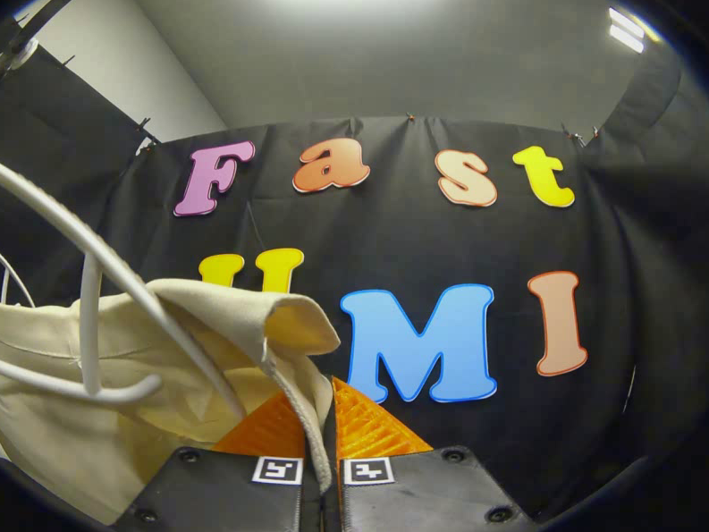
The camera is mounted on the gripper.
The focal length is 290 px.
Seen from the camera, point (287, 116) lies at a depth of 2.085 meters.
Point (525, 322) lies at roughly 0.529 meters from the camera.
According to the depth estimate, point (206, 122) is 1.951 meters from the camera.
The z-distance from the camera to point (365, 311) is 0.591 meters.
